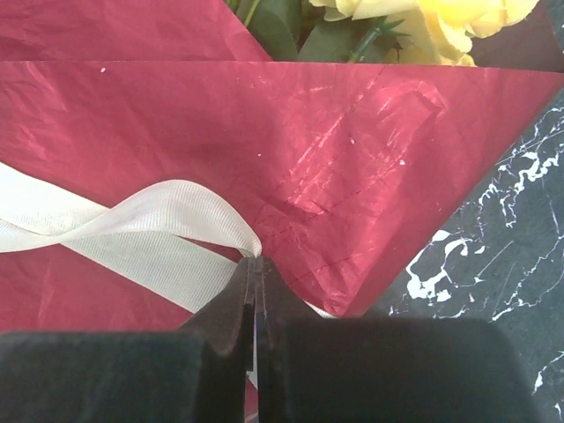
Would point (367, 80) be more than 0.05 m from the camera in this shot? yes
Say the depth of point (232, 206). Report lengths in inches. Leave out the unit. 5.9
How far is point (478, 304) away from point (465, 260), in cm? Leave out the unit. 2.6
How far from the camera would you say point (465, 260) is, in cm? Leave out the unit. 20.5
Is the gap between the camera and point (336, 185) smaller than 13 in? yes
